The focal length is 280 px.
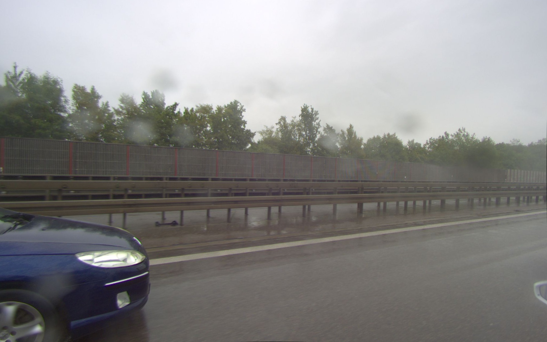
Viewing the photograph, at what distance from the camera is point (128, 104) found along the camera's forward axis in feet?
84.1

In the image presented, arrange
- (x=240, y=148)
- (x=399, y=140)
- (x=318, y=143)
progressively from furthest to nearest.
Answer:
(x=399, y=140) > (x=318, y=143) > (x=240, y=148)

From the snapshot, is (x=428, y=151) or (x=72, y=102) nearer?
(x=72, y=102)

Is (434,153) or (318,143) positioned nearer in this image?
(318,143)

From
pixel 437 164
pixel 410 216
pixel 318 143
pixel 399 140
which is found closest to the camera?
pixel 410 216

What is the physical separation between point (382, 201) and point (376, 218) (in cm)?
228

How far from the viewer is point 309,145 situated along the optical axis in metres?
38.8

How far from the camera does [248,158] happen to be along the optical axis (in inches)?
1187

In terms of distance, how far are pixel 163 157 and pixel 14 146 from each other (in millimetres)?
10299

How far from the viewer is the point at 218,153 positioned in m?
28.4

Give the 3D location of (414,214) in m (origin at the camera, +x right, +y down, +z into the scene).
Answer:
(5.08, 1.46, 10.22)

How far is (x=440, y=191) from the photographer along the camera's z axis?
1285 centimetres

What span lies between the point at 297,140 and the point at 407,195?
2611 centimetres

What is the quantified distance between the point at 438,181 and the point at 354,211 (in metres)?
5.45

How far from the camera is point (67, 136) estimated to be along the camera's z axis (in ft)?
81.3

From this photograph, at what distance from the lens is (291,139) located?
35379mm

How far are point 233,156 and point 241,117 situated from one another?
653cm

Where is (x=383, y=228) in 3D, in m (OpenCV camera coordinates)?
(2.95, 1.45, 7.69)

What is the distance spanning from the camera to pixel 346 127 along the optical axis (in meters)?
44.4

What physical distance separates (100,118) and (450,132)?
6978 cm

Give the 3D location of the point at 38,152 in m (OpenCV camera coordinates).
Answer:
(-17.98, -1.48, 21.30)

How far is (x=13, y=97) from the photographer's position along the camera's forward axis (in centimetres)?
2125

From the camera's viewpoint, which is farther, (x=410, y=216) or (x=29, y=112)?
(x=29, y=112)
